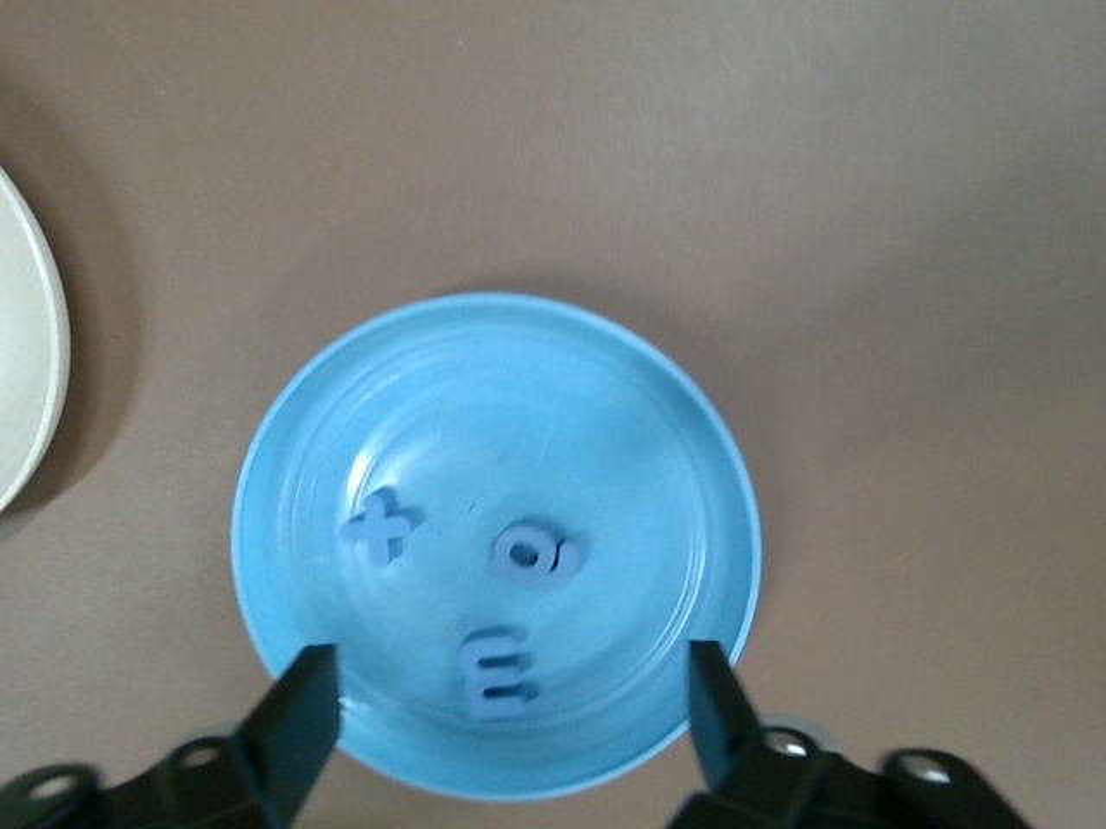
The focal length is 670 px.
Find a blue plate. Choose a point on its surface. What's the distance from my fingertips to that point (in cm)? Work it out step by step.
Where the fingertips would meet: at (512, 660), depth ≈ 16.4 cm
Blue plate: at (493, 499), depth ≈ 26.5 cm
Forward = object depth − fingertip depth = 26.5 − 16.4 = 10.1 cm
Right of the fingertips ≈ -1.4 cm
Down from the fingertips ≈ -2.7 cm
Distance = √(forward² + right² + down²) = √(10.1² + (-1.4)² + (-2.7)²) = 10.5 cm
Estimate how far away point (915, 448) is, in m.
0.263
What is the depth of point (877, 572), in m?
0.272
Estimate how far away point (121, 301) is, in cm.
26.4
